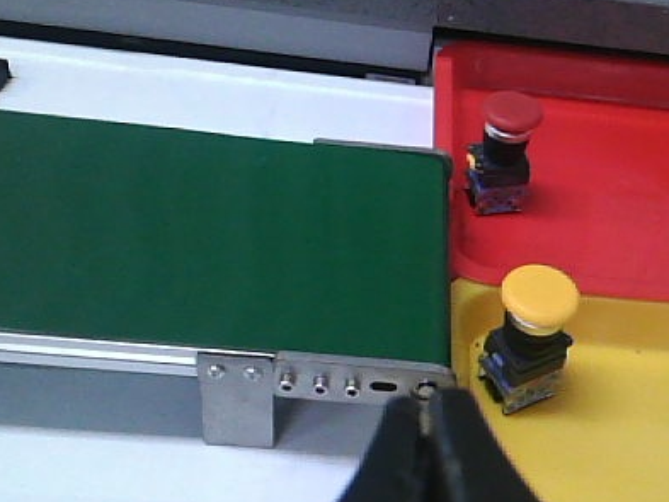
Between the yellow button at (540,296) and the metal bracket at (242,385), how far is it?
14.2 cm
Quick check: the yellow button wider than 7 cm?
No
